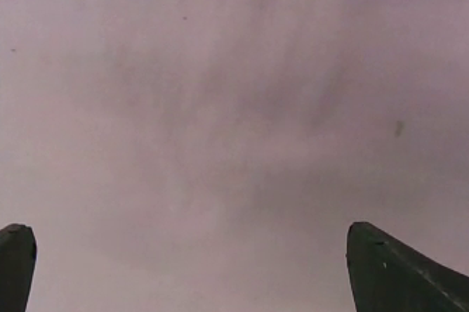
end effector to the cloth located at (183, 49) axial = 7.9 cm
